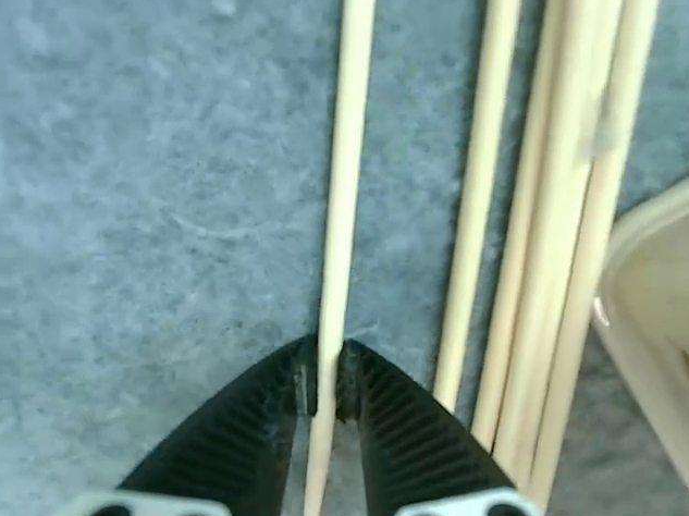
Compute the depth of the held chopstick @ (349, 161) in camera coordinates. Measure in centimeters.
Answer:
9.8
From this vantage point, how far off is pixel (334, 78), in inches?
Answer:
3.7
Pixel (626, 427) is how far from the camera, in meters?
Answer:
0.124
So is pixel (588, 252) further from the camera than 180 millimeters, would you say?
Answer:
No
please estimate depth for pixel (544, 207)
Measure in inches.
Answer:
3.9
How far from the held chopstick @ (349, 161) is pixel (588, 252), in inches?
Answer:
2.1
